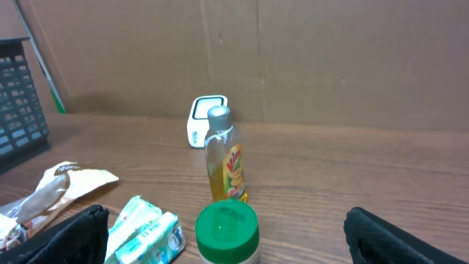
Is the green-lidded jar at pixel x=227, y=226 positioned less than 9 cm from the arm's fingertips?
No.
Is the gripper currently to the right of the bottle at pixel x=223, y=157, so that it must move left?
Yes.
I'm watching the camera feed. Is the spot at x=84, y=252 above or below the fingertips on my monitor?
Below.
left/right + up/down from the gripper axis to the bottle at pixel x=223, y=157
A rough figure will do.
1 cm left and 9 cm down.
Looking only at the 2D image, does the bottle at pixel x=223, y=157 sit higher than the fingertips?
Yes.
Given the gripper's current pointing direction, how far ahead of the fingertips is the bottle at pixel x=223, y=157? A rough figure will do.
21 cm.
